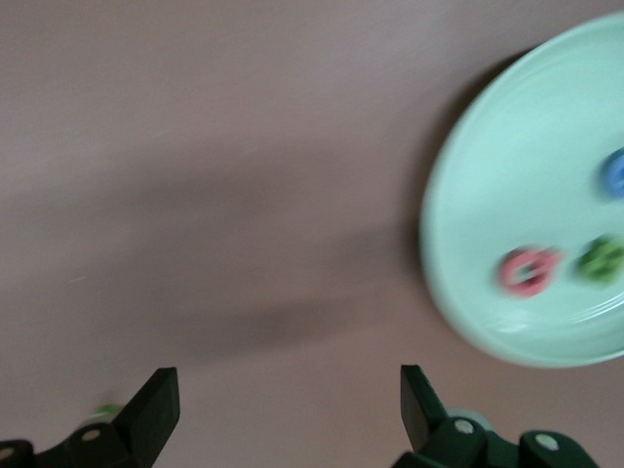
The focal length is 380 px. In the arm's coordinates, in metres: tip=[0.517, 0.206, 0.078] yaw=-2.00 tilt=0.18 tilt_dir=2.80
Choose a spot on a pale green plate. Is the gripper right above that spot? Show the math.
Pale green plate: at (514, 184)
Going straight down, the gripper lands at: (293, 290)
Error right in the picture ≈ 0.134 m
Error up in the picture ≈ 0.067 m
Picture right, in the arm's axes = (cos(yaw), sin(yaw)) = (cos(-2.00), sin(-2.00)) = (-0.416, -0.909)
Picture up, in the arm's axes = (-sin(yaw), cos(yaw)) = (0.909, -0.416)
Move = error right × picture right + error up × picture up = 0.134 × (-0.416, -0.909) + 0.067 × (0.909, -0.416) = (0.005, -0.150) m
New position = tip + move = (0.517, 0.206) + (0.005, -0.150) = (0.522, 0.056) m
Length of the move = √(0.005² + (-0.150)²) = 0.150 m
Lined up (within 0.02 m)? 0.150 ≥ 0.02, so no
